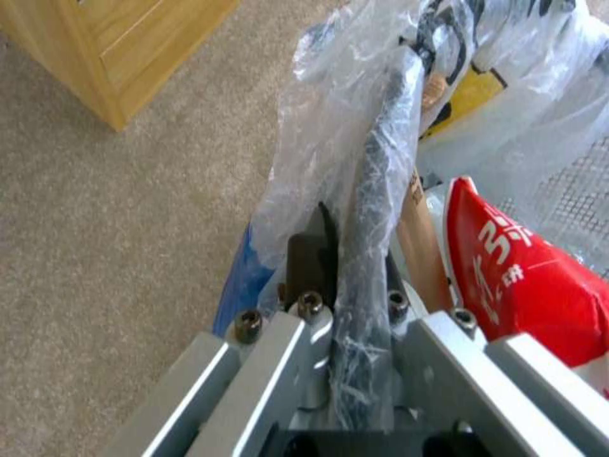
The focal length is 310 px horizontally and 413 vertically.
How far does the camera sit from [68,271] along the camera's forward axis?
1.125ft

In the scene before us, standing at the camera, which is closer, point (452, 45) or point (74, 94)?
point (452, 45)

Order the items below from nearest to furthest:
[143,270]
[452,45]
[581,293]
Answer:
[581,293] → [452,45] → [143,270]

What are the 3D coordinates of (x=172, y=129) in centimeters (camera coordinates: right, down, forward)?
(-17.8, -10.2, 41.9)

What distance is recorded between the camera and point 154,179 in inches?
15.43

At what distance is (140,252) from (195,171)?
0.101 meters

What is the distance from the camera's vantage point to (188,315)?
0.344 m

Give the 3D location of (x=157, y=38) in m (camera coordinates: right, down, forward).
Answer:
(-0.191, -0.187, 0.402)

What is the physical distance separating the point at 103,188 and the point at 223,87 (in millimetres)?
190

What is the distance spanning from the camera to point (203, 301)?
1.150 ft

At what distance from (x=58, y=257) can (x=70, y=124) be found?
0.142 meters

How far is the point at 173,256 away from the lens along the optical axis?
363 mm

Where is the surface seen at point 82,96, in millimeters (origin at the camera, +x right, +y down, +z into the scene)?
(-290, -131, 403)

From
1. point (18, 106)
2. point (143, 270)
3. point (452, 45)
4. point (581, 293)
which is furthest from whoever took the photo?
point (18, 106)

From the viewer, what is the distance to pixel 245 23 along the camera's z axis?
50.1 centimetres

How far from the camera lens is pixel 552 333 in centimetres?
11.3

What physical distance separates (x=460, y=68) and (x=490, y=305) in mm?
84

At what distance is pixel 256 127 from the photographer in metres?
0.438

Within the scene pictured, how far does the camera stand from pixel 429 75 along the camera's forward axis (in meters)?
0.143

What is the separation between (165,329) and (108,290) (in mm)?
73

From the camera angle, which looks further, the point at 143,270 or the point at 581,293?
the point at 143,270

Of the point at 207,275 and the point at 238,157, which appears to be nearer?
the point at 207,275

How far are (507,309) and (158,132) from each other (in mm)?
420
